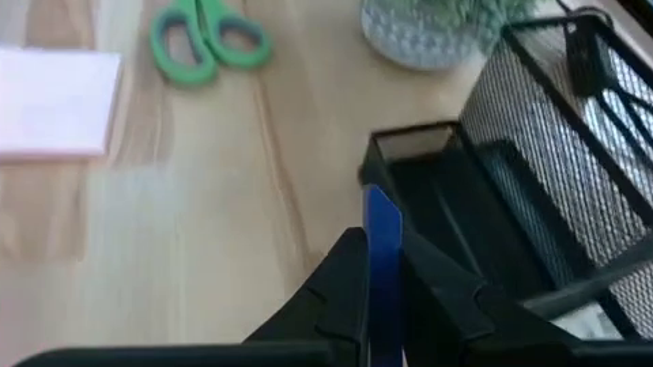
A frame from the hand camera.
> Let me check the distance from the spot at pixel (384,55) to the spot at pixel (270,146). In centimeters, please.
11.6
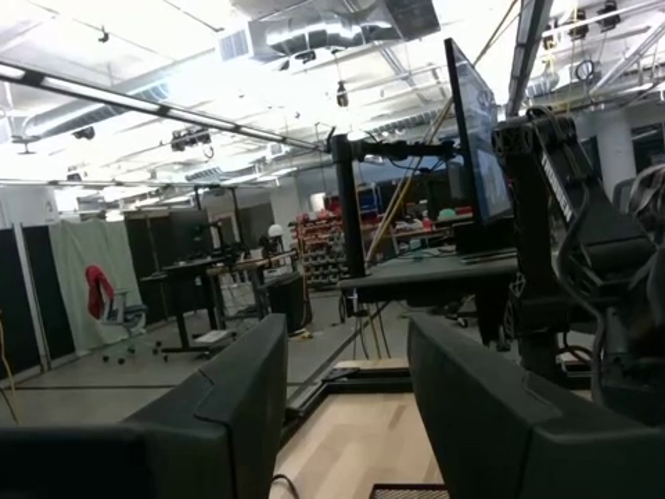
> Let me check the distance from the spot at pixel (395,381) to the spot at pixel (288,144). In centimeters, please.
478.2
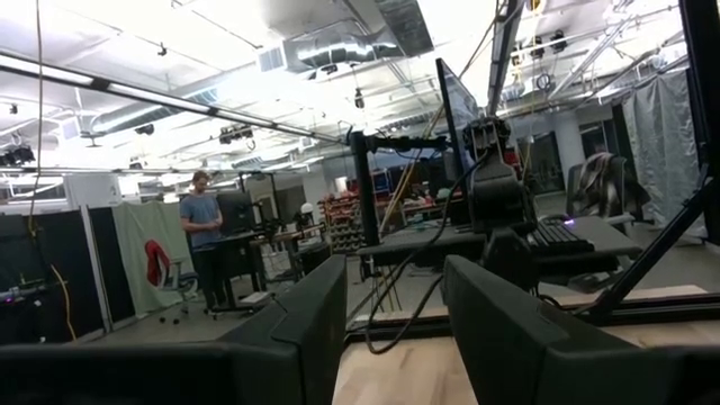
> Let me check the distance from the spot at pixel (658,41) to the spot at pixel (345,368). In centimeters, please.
580.1
